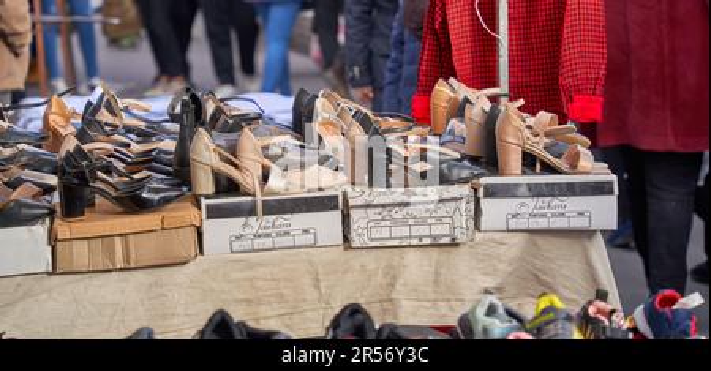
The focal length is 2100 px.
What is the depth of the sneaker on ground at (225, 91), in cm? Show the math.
Edges: (213, 92), (237, 89)
Physical size parallel to the image plane ≈ 15.3 cm
Apparent size = √((237 − 213)² + (92 − 89)²) = 24 px
Distance from the camera = focal length × physical size ÷ apparent size = 2100 × 15.3 ÷ 24 = 1338.8 cm
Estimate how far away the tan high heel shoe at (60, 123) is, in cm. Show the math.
Edges: (63, 98), (49, 151)
Physical size parallel to the image plane ≈ 14.0 cm
Apparent size = √((63 − 49)² + (151 − 98)²) = 55 px
Distance from the camera = focal length × physical size ÷ apparent size = 2100 × 14.0 ÷ 55 = 534.5 cm
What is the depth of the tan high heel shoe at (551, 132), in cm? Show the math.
Edges: (498, 170), (604, 170)
Physical size parallel to the image plane ≈ 22.4 cm
Apparent size = 604 − 498 = 106 px
Distance from the camera = focal length × physical size ÷ apparent size = 2100 × 22.4 ÷ 106 = 443.8 cm
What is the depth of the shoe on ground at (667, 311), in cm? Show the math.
Edges: (631, 315), (695, 315)
Physical size parallel to the image plane ≈ 10.7 cm
Apparent size = 695 − 631 = 64 px
Distance from the camera = focal length × physical size ÷ apparent size = 2100 × 10.7 ÷ 64 = 351.1 cm
